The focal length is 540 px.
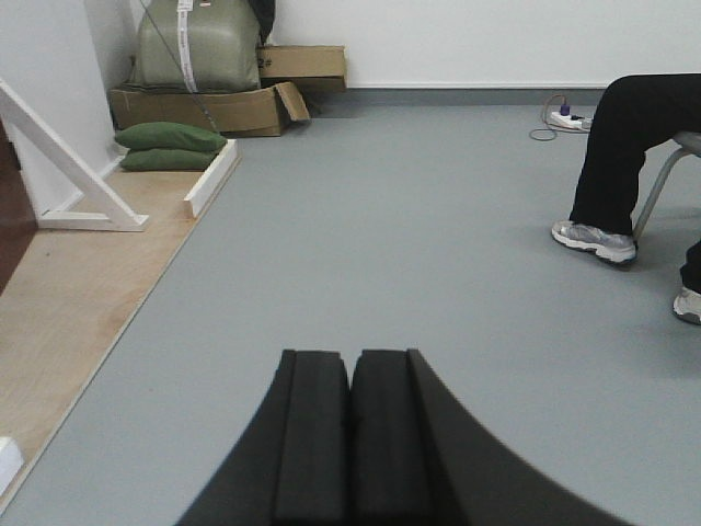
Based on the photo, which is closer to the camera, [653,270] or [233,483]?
[233,483]

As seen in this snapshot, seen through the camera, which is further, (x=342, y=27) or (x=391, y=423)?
(x=342, y=27)

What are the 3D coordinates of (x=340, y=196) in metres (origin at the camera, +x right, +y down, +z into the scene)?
(-0.040, -0.198, 2.273)

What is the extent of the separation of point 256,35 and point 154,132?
849mm

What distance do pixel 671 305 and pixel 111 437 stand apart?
5.066 feet

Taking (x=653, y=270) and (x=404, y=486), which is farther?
(x=653, y=270)

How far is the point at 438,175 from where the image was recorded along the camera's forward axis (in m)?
2.425

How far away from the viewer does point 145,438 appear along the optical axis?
1.221 m

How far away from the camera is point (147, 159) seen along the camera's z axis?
8.082 ft

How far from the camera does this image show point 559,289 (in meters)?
1.672

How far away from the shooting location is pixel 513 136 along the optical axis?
2838 millimetres

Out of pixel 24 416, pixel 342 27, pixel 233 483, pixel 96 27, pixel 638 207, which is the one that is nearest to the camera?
pixel 233 483

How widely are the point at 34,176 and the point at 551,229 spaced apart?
1.901 meters

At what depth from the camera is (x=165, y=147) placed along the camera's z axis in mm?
2464

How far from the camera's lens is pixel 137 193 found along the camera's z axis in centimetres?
229.2

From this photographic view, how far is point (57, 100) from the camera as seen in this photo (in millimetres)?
2127

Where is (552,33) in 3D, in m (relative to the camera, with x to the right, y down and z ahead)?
(1.125, -1.168, 3.031)

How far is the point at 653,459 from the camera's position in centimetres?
114.7

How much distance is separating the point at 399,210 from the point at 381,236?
21.0cm

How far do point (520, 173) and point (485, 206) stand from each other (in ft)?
1.276

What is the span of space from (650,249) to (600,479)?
102.2 cm

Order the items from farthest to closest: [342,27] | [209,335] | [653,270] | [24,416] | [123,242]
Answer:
[342,27] > [123,242] > [653,270] > [209,335] > [24,416]

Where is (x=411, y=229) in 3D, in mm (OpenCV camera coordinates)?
(230, -53, 2016)
